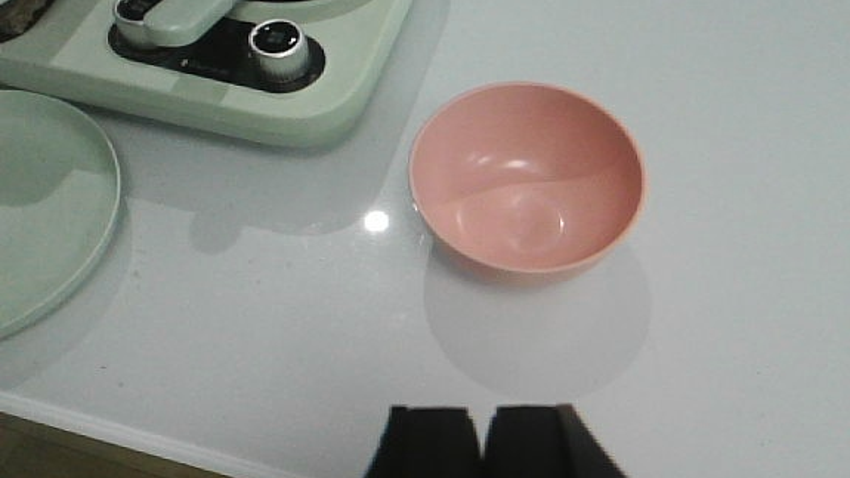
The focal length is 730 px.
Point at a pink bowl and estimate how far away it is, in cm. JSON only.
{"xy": [527, 176], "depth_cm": 46.0}
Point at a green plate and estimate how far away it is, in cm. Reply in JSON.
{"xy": [61, 178], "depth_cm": 45.3}
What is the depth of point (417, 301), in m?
0.431
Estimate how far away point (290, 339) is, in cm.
41.5
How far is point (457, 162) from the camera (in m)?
0.454
